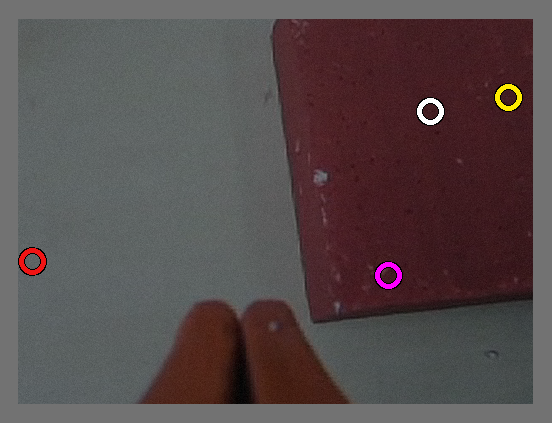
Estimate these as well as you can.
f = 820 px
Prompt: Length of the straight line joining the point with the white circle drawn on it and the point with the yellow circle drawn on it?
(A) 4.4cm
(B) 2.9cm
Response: (B) 2.9cm

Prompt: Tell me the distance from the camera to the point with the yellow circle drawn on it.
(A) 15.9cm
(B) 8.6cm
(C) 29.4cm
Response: (C) 29.4cm

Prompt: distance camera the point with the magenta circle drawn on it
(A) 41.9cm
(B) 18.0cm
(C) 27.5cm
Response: (C) 27.5cm

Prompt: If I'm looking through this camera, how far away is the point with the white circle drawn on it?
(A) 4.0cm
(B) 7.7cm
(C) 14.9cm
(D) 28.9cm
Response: (D) 28.9cm

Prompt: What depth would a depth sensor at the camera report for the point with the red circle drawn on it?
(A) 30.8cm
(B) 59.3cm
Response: (A) 30.8cm

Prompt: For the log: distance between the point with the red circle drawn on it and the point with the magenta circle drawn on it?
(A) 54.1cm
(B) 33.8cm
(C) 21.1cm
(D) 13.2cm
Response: (D) 13.2cm

